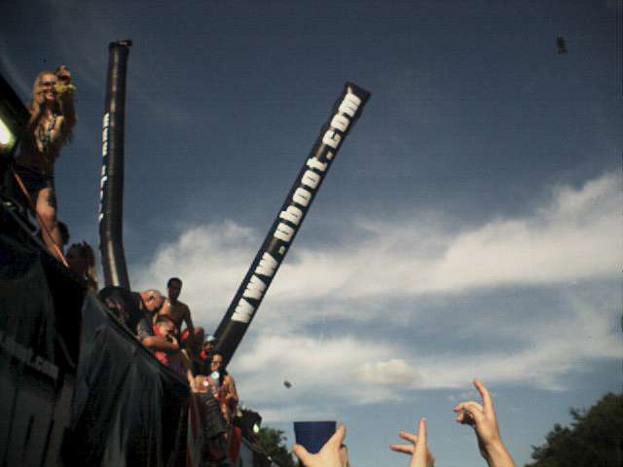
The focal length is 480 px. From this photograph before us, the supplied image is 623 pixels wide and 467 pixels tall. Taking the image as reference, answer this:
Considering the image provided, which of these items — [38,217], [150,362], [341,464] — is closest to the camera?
[341,464]

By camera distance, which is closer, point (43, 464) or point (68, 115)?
point (43, 464)

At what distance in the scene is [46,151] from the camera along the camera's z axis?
3527mm

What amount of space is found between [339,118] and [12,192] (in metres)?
11.5

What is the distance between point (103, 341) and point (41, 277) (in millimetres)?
636

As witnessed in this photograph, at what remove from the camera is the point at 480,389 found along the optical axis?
2025 mm

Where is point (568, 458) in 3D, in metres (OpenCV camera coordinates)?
(26.81, 23.56, 50.50)

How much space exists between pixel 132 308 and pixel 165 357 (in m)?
0.64

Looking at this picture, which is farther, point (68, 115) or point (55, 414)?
point (68, 115)

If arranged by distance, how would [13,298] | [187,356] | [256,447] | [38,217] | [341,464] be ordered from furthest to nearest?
[256,447] > [187,356] > [38,217] > [13,298] > [341,464]

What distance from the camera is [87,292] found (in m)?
2.45

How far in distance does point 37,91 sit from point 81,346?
226 centimetres

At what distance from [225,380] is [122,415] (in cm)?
556

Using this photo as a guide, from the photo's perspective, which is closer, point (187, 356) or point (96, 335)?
point (96, 335)

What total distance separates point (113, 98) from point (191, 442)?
872 centimetres

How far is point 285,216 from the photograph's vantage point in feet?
41.1

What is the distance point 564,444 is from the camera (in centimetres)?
5306

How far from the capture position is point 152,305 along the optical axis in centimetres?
589

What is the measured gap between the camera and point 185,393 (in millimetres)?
4258

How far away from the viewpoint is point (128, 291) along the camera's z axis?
5.36 metres

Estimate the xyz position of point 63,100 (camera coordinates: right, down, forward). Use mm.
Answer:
(-1930, -1035, 3764)

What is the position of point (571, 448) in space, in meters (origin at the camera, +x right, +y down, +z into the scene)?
(27.10, 22.34, 50.28)

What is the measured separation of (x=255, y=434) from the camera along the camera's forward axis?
1036 centimetres
